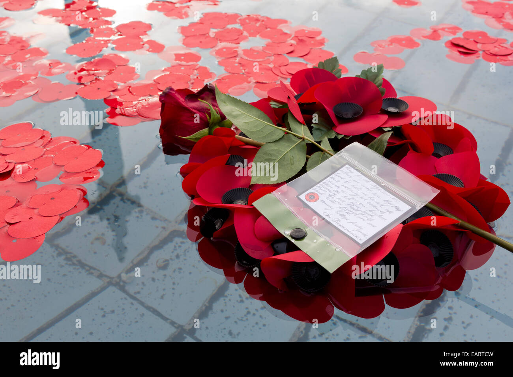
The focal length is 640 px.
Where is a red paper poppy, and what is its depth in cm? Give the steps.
Location: (353, 96)
Edges: (320, 84), (382, 123)
Size in the image = √((382 − 320)² + (123 − 84)²) = 73 px
Physical size ≈ 9.7 cm
Distance from the camera = focal length × physical size / size in the image = 640 × 9.7 / 73 = 85.0 cm
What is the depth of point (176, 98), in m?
0.840
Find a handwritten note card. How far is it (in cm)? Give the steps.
Location: (354, 203)
Edges: (302, 193), (399, 216)
Size in the image = √((399 − 302)² + (216 − 193)²) = 100 px
Physical size ≈ 11.7 cm
Distance from the camera = focal length × physical size / size in the image = 640 × 11.7 / 100 = 74.9 cm
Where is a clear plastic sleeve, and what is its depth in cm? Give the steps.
Location: (344, 204)
Edges: (273, 224), (427, 184)
Size in the image = √((427 − 273)² + (224 − 184)²) = 159 px
Physical size ≈ 18.7 cm
Distance from the camera = focal length × physical size / size in the image = 640 × 18.7 / 159 = 75.3 cm
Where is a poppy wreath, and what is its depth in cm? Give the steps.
Location: (309, 144)
Edges: (165, 147), (493, 232)
Size in the image = √((493 − 165)² + (232 − 147)²) = 339 px
Physical size ≈ 41.9 cm
Distance from the camera = focal length × physical size / size in the image = 640 × 41.9 / 339 = 79.1 cm
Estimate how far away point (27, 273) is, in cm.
78.4
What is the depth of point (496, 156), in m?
0.956
